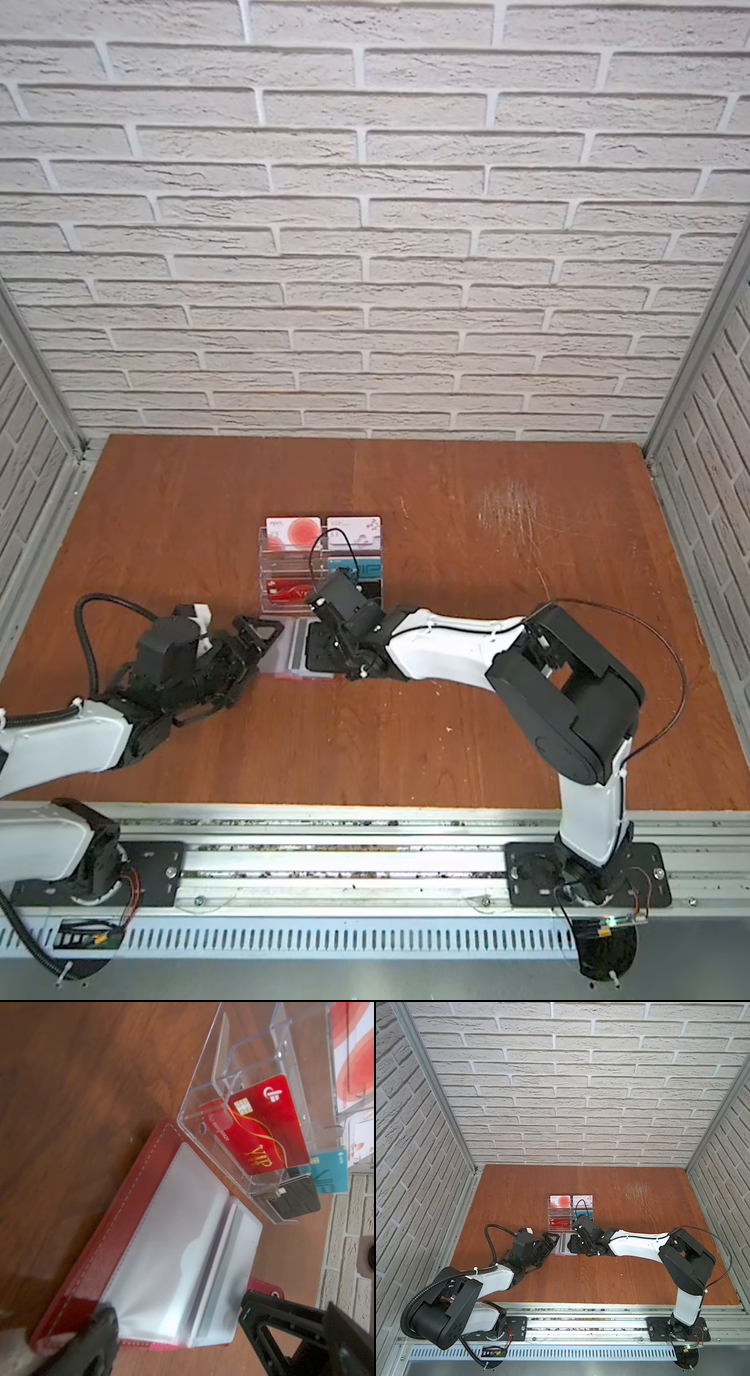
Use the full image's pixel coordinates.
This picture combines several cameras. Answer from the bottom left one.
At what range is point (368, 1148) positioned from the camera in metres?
0.21

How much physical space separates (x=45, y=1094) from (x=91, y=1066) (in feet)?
0.07

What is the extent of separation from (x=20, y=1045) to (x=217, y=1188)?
0.340 feet

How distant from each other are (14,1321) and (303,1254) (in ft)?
1.49

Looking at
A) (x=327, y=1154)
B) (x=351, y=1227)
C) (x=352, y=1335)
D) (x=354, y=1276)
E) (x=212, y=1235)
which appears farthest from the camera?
(x=351, y=1227)

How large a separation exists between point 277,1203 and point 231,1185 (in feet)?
0.23

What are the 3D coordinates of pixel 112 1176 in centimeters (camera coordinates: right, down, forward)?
(-3.2, -0.5, 10.0)

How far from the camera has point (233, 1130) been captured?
139 millimetres

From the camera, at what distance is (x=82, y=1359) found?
7.4 cm

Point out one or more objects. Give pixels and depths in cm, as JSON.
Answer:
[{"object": "card holder", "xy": [125, 1202], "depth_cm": 9.7}]

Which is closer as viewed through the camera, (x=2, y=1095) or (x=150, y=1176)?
(x=2, y=1095)

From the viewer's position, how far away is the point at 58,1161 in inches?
3.37

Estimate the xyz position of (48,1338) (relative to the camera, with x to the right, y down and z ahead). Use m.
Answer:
(-0.048, 0.050, 0.082)

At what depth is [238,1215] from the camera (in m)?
0.15

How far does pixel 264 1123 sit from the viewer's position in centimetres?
13.0

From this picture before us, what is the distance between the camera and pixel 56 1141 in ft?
0.28

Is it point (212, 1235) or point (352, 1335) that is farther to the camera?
point (212, 1235)

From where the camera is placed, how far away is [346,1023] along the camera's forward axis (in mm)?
112
